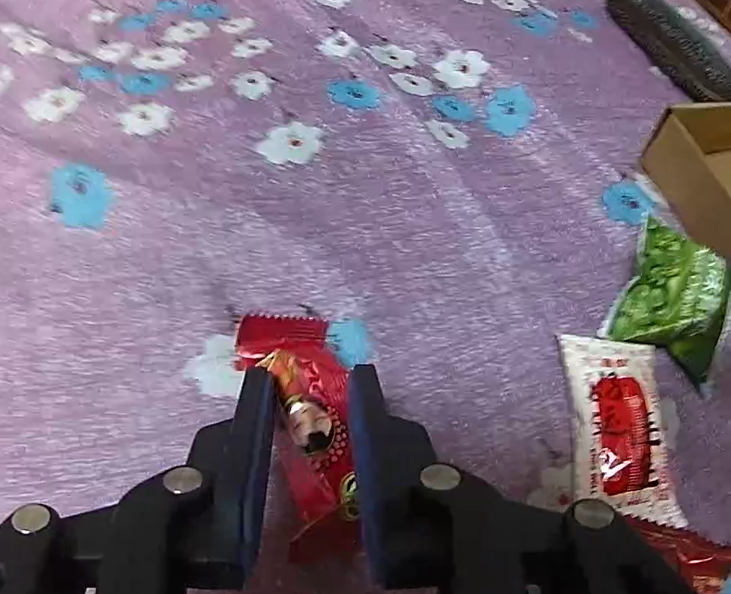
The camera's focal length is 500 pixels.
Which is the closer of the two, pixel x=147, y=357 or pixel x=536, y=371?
Pixel x=147, y=357.
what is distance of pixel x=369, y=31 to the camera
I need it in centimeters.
24.5 cm.
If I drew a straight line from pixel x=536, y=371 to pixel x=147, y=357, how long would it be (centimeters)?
12.6 cm.
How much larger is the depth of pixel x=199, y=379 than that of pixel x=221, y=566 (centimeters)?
7.5 cm.
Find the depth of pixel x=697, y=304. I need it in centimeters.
16.0 cm.
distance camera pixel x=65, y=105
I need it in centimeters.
18.3 cm.
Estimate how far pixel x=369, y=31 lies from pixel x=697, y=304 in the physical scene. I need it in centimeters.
20.9 cm.
